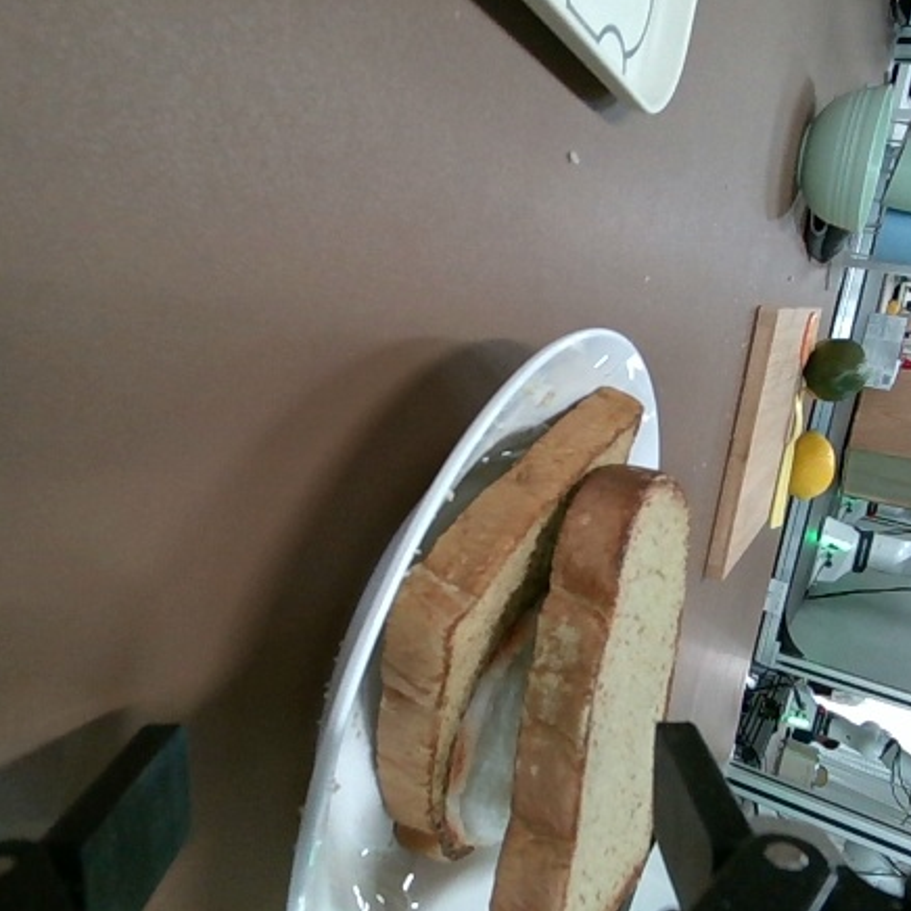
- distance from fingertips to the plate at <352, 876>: 0.084 meters
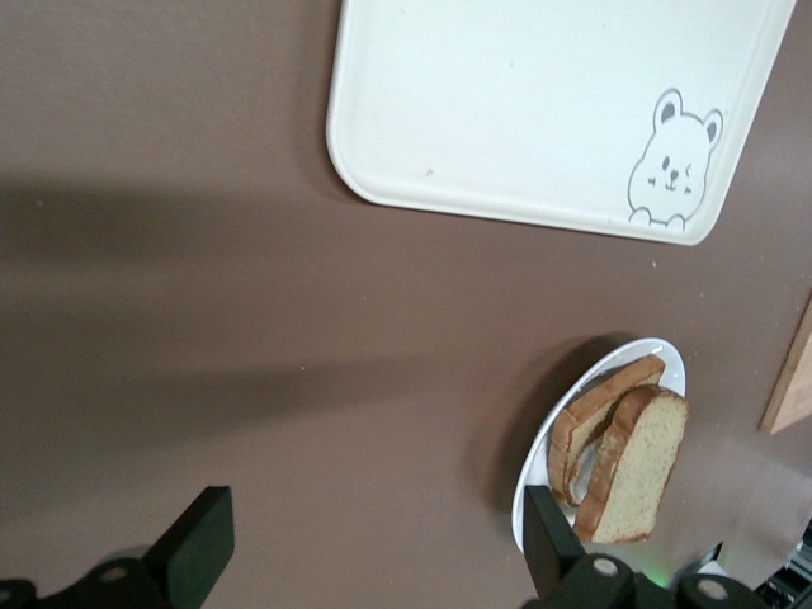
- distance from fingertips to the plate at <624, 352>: 0.298 meters
